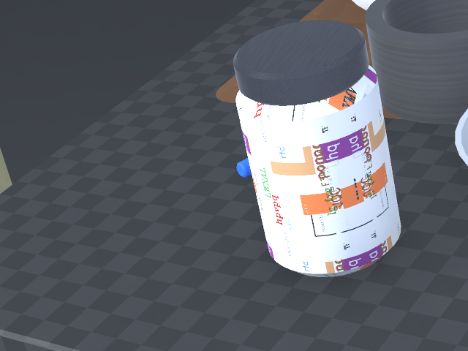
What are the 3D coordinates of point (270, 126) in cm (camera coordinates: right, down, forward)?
(1.5, -2.1, 50.9)

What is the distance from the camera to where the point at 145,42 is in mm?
2511

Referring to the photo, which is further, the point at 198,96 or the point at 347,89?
the point at 198,96

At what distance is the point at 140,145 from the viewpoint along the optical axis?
2.303ft

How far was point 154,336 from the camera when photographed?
53.5 centimetres

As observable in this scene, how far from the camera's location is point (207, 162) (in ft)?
2.187

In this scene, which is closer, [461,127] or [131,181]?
[461,127]

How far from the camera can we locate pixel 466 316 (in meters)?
0.503

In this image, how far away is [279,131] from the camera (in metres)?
0.508

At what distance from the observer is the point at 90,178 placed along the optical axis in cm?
67.8

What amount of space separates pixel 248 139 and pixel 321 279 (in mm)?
73

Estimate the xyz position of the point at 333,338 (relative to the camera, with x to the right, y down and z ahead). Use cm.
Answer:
(4.1, 6.7, 50.8)

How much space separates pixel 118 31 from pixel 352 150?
6.968 ft

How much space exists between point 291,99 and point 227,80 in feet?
0.844

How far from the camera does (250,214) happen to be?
609mm

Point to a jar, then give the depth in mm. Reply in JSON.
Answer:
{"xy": [317, 147], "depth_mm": 509}

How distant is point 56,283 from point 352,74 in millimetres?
184
